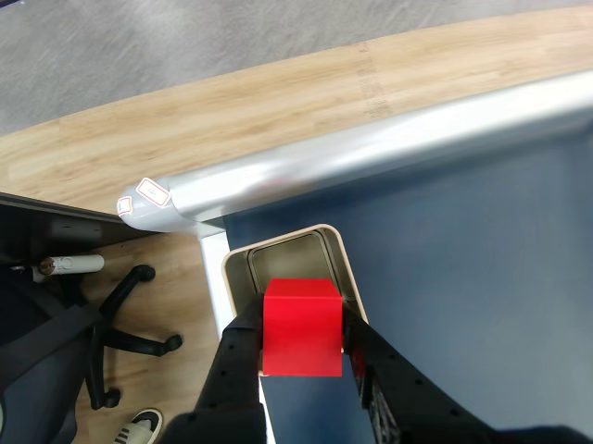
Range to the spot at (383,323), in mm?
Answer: 194
